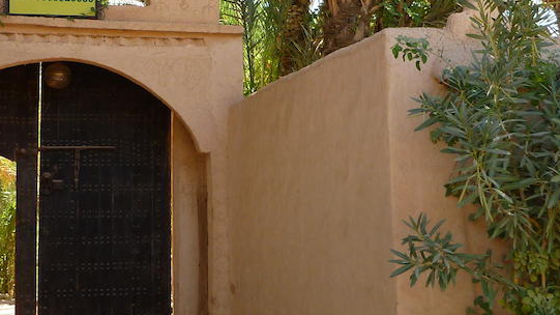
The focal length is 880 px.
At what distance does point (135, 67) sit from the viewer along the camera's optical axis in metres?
7.98

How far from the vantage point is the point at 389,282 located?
4.94 meters

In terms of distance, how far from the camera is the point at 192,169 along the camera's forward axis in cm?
870

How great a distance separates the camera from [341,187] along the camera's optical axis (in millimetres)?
5672

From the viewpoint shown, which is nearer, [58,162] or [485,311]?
[485,311]

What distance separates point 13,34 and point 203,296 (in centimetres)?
305

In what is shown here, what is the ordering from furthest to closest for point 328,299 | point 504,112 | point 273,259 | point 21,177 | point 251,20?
1. point 251,20
2. point 21,177
3. point 273,259
4. point 328,299
5. point 504,112

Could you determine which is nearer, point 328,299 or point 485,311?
point 485,311

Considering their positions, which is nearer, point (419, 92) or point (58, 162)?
point (419, 92)

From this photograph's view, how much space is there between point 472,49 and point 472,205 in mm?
935

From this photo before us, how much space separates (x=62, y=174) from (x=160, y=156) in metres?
0.98

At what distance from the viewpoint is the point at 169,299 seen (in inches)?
343

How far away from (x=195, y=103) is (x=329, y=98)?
2498 millimetres

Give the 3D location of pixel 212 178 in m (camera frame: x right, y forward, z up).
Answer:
(-0.62, 8.09, -0.20)

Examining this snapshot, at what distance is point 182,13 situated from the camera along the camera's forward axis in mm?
8132

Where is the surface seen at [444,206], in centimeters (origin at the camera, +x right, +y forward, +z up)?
(92, 500, -28)

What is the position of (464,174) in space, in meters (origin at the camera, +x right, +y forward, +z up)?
(0.98, 4.75, -0.09)

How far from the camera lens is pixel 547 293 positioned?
15.4 ft

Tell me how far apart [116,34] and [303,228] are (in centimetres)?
286

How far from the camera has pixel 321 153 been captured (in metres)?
6.01

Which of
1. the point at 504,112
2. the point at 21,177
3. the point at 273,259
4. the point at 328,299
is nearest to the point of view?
the point at 504,112

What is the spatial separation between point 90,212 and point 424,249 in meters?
4.74

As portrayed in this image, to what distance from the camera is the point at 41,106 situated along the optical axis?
8.55 metres
